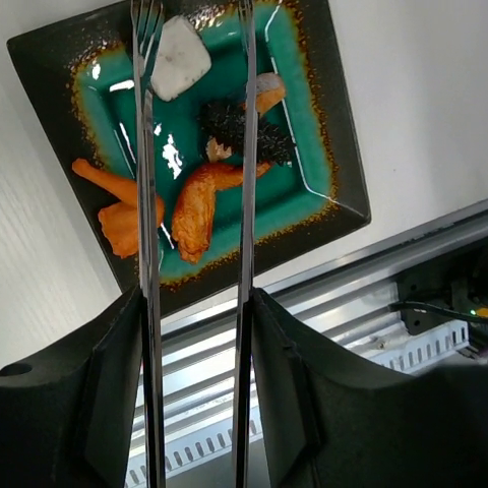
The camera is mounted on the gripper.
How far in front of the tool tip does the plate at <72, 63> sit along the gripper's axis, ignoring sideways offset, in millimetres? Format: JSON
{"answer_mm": 162}

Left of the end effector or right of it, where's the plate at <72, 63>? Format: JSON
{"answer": "left"}

